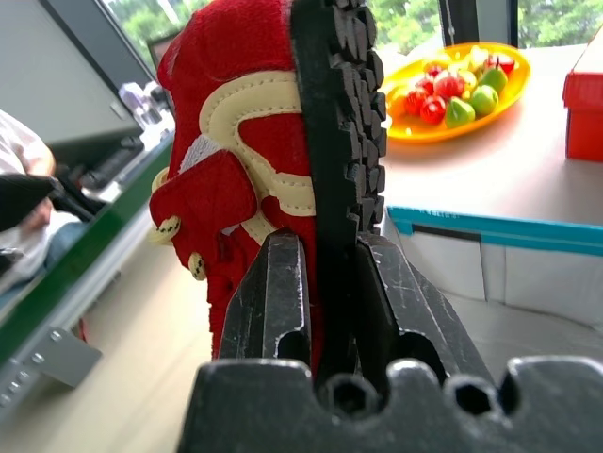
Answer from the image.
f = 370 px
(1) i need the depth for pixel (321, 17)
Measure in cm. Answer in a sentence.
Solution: Pixel (321, 17) has a depth from the camera of 7.5 centimetres.
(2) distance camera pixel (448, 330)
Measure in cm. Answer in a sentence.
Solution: From where the picture was taken, pixel (448, 330) is about 6.2 centimetres away.
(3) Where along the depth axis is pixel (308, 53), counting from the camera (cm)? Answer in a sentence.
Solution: In this image, the depth of pixel (308, 53) is roughly 7.8 centimetres.
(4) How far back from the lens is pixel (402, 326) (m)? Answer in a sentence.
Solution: Relative to the camera, pixel (402, 326) sits at a depth of 0.061 metres.
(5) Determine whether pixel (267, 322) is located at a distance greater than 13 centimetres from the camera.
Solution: nope
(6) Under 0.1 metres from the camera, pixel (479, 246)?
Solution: nope
